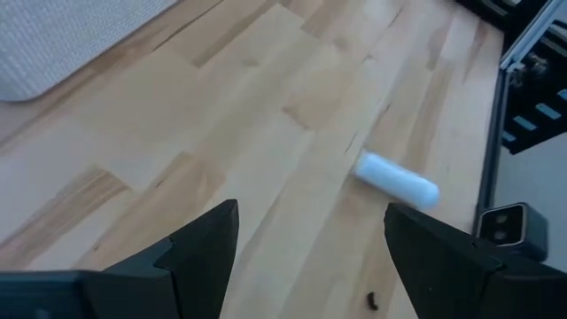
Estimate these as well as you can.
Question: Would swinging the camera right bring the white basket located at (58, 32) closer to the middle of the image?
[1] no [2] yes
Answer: 1

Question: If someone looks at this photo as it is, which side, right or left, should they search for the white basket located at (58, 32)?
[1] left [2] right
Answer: 1

